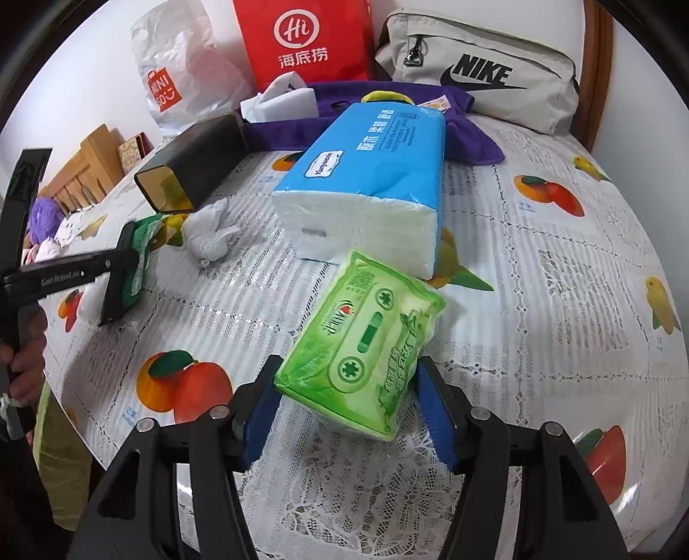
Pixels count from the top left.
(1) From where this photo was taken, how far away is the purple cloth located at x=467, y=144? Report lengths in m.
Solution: The purple cloth located at x=467, y=144 sits about 0.208 m away.
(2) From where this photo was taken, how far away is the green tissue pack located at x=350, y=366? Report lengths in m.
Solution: The green tissue pack located at x=350, y=366 sits about 0.097 m away.
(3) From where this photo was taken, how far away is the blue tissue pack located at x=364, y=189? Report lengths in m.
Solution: The blue tissue pack located at x=364, y=189 sits about 0.118 m away.
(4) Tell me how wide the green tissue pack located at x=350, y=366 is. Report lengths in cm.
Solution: Somewhere near 4.8 cm.
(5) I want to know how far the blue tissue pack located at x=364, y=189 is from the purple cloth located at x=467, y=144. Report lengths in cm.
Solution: Roughly 16.8 cm.
